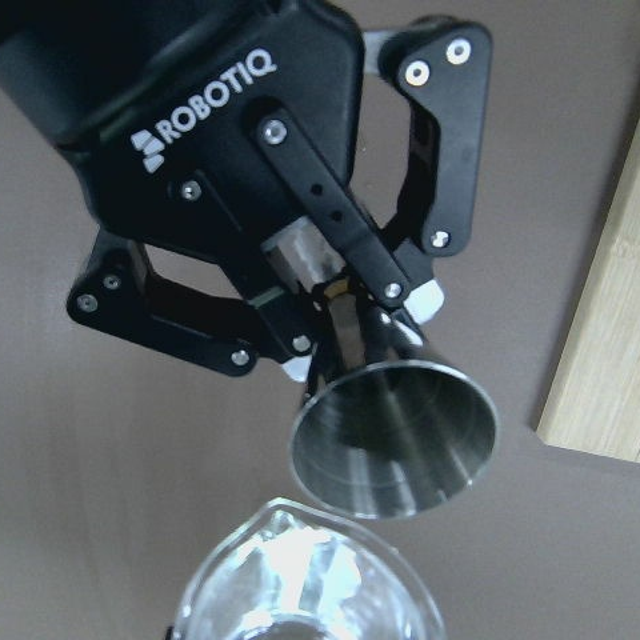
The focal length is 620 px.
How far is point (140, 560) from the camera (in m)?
0.520
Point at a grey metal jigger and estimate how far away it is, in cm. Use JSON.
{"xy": [394, 434], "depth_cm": 16.7}
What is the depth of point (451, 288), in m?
0.427
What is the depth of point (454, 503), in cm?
47.2
